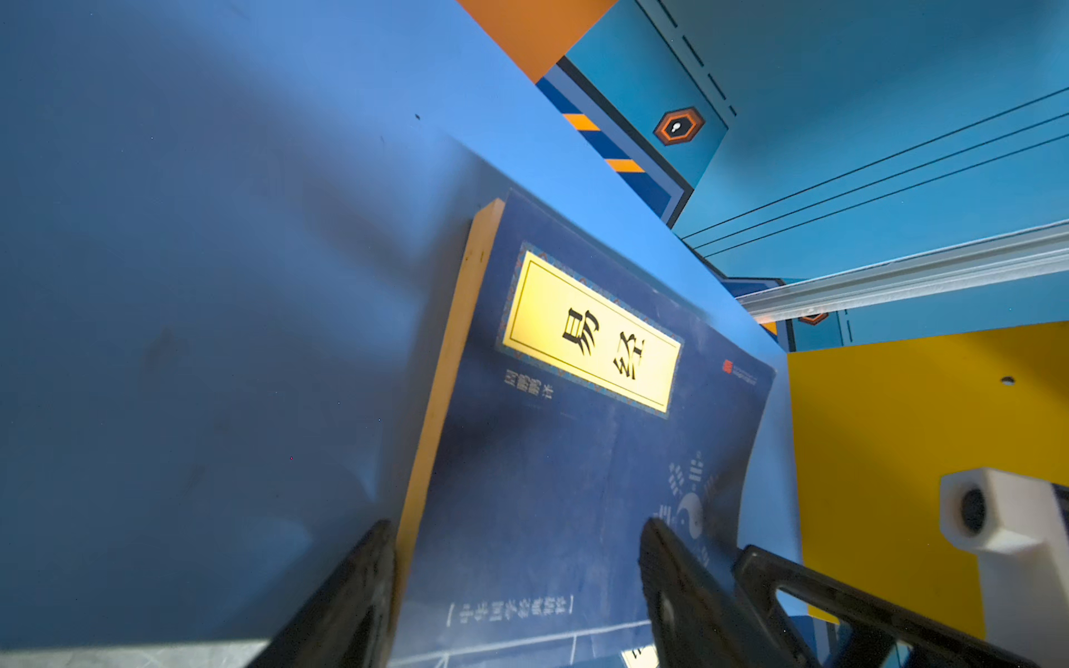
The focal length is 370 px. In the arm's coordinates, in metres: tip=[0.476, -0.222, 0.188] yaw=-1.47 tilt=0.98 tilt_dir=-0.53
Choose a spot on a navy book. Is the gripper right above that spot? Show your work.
Navy book: pixel (550, 462)
Spot straight below the gripper: (485, 534)
Gap right in the image: about 0.023 m
Gap up in the image: about 0.017 m
Image right, in the arm's axes = (cos(yaw), sin(yaw)) = (cos(-1.47), sin(-1.47)) = (0.101, -0.995)
Image up, in the arm's axes = (-sin(yaw), cos(yaw)) = (0.995, 0.101)
Move = gap right * image right + gap up * image up = 0.023 * (0.101, -0.995) + 0.017 * (0.995, 0.101) = (0.019, -0.021) m
Target = tip + move = (0.476, -0.222) + (0.019, -0.021) = (0.495, -0.243) m
Length of the move = sqrt(0.019^2 + (-0.021)^2) = 0.028 m
Lined up (within 0.02 m)? 0.028 >= 0.02, so no
